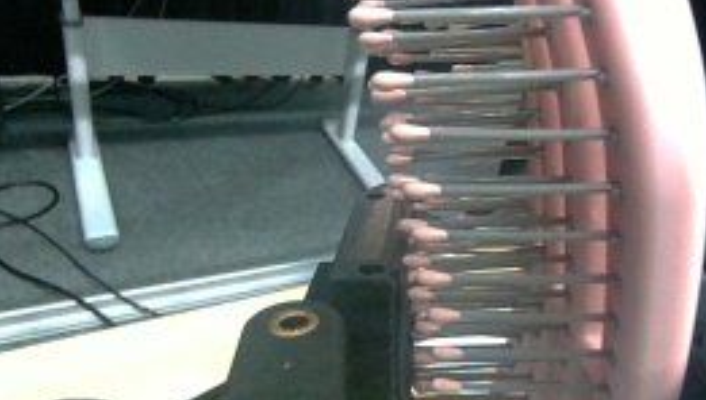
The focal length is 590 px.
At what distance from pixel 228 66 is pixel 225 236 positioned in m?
0.502

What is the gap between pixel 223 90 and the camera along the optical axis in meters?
2.132

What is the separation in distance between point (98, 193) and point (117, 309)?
366 millimetres

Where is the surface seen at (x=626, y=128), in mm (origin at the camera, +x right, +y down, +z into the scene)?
(30, -8, 61)

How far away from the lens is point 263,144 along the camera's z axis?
1.870m

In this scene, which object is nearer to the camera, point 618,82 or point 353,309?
point 618,82

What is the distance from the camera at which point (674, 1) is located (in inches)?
2.31

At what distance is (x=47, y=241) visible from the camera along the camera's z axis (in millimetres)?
1382

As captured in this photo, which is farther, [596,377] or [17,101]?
[17,101]

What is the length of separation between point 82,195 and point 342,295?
5.026ft

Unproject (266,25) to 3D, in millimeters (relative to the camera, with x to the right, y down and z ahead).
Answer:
(-230, -479, 1665)

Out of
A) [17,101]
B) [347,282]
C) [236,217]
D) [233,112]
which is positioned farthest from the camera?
[233,112]

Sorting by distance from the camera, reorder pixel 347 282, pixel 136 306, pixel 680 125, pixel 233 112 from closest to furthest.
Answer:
pixel 680 125 → pixel 347 282 → pixel 136 306 → pixel 233 112

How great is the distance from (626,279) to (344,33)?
1.774 m

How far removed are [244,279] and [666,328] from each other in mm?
1352

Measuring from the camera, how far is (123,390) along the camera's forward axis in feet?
1.354

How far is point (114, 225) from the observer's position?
55.94 inches

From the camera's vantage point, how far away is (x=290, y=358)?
69 millimetres

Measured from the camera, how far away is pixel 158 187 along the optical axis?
1.607m

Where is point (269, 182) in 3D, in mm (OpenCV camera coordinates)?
(-229, -49, 1709)

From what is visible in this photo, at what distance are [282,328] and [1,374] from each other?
0.413m

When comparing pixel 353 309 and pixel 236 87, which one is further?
pixel 236 87

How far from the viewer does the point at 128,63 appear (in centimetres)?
157.8
